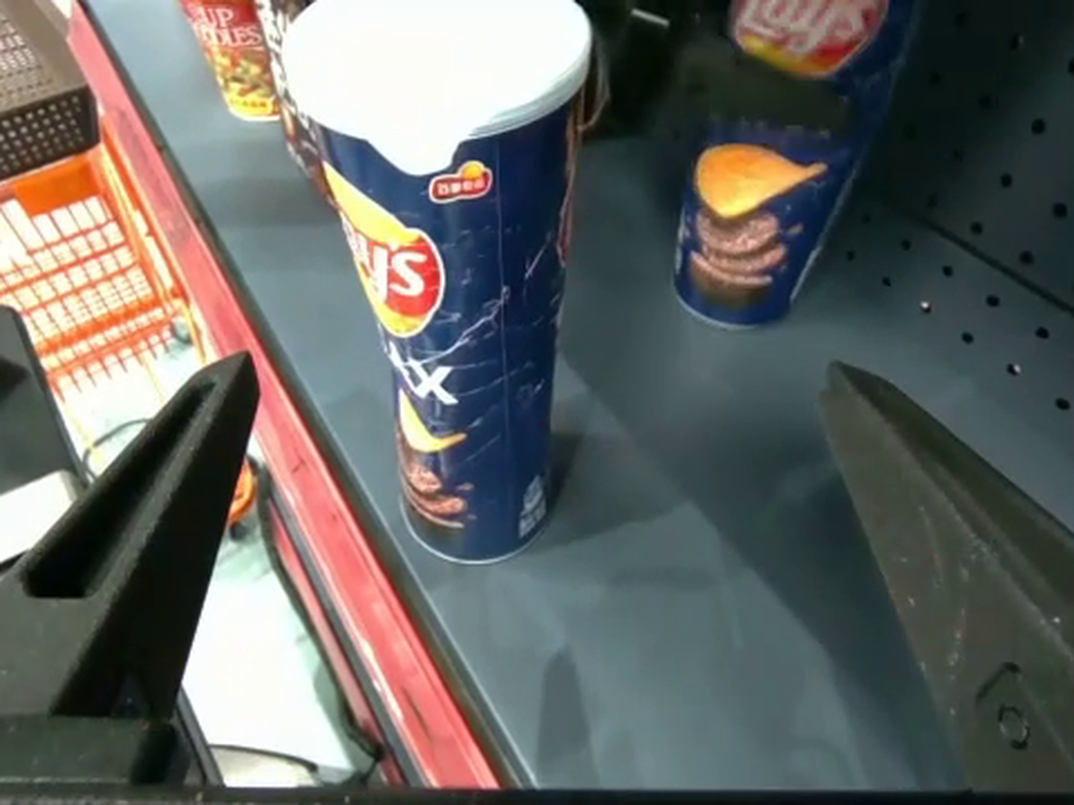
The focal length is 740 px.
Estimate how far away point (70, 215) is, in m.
0.781
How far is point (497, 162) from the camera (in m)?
0.159
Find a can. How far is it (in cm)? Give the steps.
Pixel: (775, 168)
Edges: (708, 136), (856, 172)
Apparent size = √((856 − 708)² + (172 − 136)²) = 152 px
Actual size ≈ 6.5 cm
Distance from the camera = focal length × actual size ÷ apparent size = 740 × 6.5 ÷ 152 = 31.6 cm
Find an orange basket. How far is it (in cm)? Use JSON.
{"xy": [34, 247], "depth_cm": 78.4}
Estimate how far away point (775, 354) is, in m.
0.384
